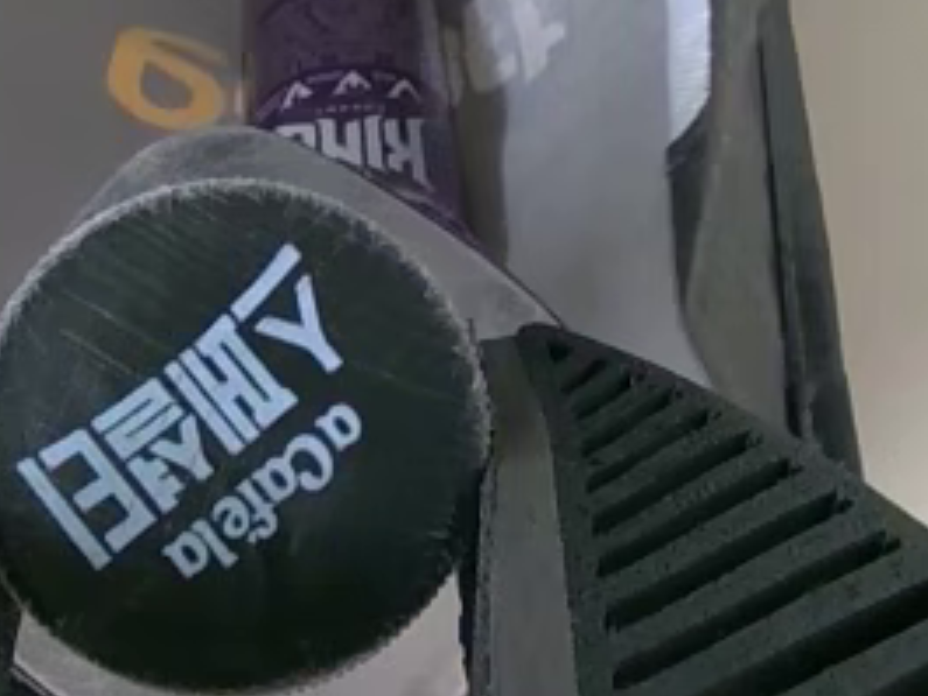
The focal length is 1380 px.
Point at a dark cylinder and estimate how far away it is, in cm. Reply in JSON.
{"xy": [344, 33], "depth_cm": 35.2}
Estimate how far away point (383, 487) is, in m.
0.098
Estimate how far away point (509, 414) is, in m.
0.105
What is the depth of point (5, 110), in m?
0.385
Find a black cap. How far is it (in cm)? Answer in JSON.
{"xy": [225, 424], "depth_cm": 9.7}
